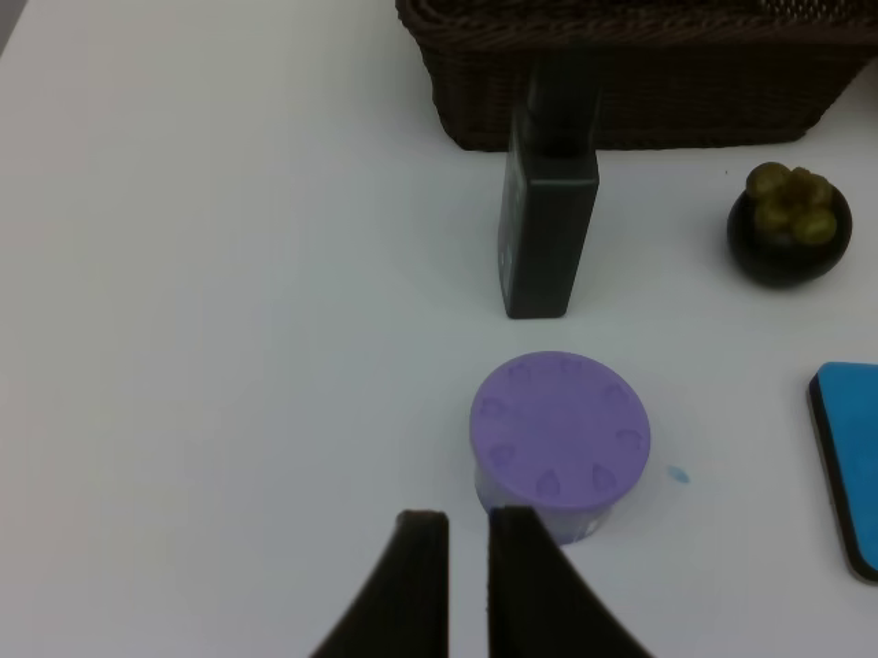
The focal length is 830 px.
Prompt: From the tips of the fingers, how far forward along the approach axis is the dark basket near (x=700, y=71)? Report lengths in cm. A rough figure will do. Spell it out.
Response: thirty-eight centimetres

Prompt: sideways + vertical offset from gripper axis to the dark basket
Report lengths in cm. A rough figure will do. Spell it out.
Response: right by fourteen centimetres, then up by three centimetres

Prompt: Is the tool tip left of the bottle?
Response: yes

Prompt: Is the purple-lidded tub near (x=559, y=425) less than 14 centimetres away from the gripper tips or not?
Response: no

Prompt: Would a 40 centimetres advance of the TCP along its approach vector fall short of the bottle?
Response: no

